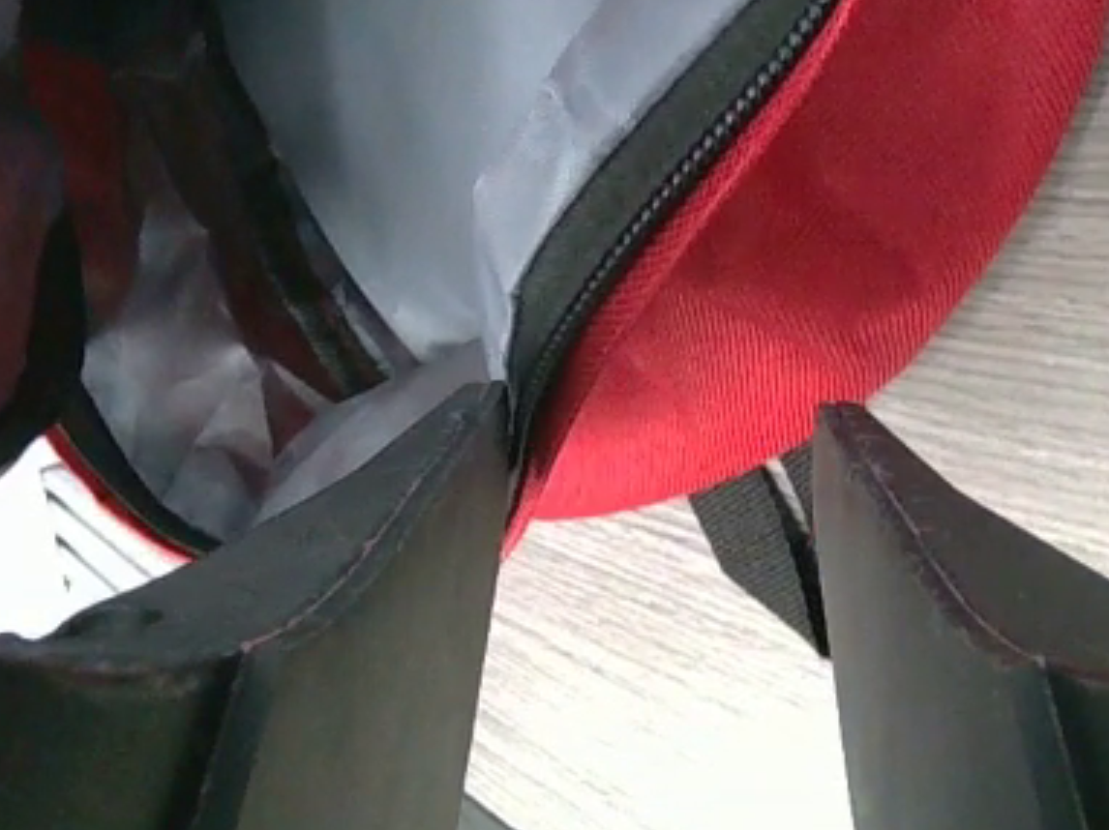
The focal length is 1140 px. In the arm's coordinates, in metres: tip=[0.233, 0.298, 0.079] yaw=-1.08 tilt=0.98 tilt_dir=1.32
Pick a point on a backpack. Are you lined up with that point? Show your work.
Backpack: at (625, 68)
Spot straight below the gripper: (796, 372)
Offset right in the picture ~ 0.006 m, ignoring height (the point only appears left of the landing spot because of the viewpoint)
Offset up in the picture ~ 0.047 m
Picture right, in the arm's axes = (cos(yaw), sin(yaw)) = (cos(-1.08), sin(-1.08)) = (0.471, -0.882)
Picture up, in the arm's axes = (-sin(yaw), cos(yaw)) = (0.882, 0.471)
Move = offset right * picture right + offset up * picture up = 0.006 * (0.471, -0.882) + 0.047 * (0.882, 0.471) = (0.044, 0.017) m
New position = tip + move = (0.233, 0.298) + (0.044, 0.017) = (0.277, 0.315) m
Length of the move = sqrt(0.044**2 + 0.017**2) = 0.047 m
Lined up (within 0.02 m)? 0.047 >= 0.02, so no
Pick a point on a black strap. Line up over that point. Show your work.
Black strap: at (762, 532)
Spot straight below the gripper: (796, 372)
Offset right in the picture ~ -0.036 m
Offset up in the picture ~ -0.053 m
Picture right, in the arm's axes = (cos(yaw), sin(yaw)) = (cos(-1.08), sin(-1.08)) = (0.471, -0.882)
Picture up, in the arm's axes = (-sin(yaw), cos(yaw)) = (0.882, 0.471)
Move = offset right * picture right + offset up * picture up = -0.036 * (0.471, -0.882) + (-0.053) * (0.882, 0.471) = (-0.064, 0.007) m
New position = tip + move = (0.233, 0.298) + (-0.064, 0.007) = (0.169, 0.305) m
Length of the move = sqrt((-0.064)**2 + 0.007**2) = 0.064 m
Lined up already (within 0.02 m)? 0.064 >= 0.02, so no
